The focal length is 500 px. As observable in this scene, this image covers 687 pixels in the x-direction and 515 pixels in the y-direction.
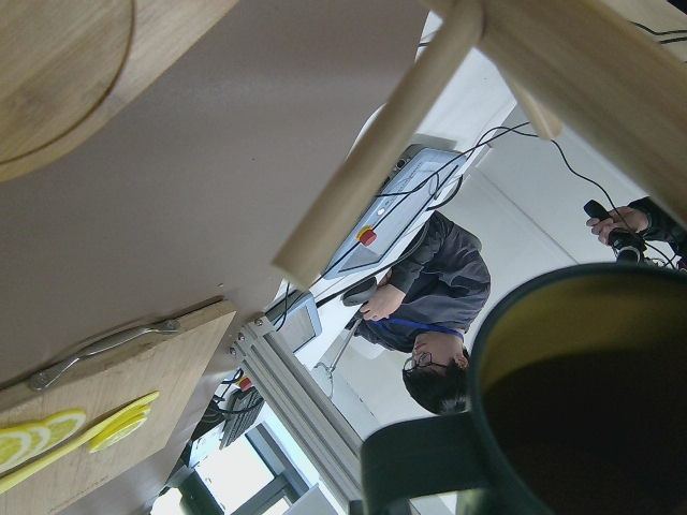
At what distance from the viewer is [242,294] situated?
1.639ft

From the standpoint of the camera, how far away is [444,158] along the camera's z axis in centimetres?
84.2

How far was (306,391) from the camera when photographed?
21.04 inches

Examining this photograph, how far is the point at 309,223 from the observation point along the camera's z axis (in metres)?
0.10

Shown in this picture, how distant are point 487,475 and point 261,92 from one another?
249 millimetres

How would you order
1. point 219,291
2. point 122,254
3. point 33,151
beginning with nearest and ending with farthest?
point 33,151
point 122,254
point 219,291

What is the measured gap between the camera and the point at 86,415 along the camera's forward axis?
1.403ft

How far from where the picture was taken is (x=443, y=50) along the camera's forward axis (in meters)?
0.12

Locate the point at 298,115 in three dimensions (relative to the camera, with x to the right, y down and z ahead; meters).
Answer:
(-0.030, -0.097, 0.334)

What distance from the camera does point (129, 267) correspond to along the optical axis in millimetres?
335

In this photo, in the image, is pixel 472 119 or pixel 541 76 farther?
pixel 472 119

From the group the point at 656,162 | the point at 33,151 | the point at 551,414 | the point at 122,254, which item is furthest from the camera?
the point at 122,254

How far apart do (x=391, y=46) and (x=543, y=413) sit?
273mm

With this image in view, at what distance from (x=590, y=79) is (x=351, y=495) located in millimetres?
488

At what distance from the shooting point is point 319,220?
0.340ft

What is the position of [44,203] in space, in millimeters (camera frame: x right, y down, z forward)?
(-147, -28, 245)

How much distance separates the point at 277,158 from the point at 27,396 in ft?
0.79

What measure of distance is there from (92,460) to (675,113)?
59.3 cm

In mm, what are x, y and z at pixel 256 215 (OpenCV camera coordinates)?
(-70, -36, 399)

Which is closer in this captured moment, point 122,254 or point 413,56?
point 122,254

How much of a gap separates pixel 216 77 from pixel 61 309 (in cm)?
18.1

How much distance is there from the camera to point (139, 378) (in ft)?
1.45

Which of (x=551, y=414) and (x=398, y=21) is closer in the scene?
(x=551, y=414)
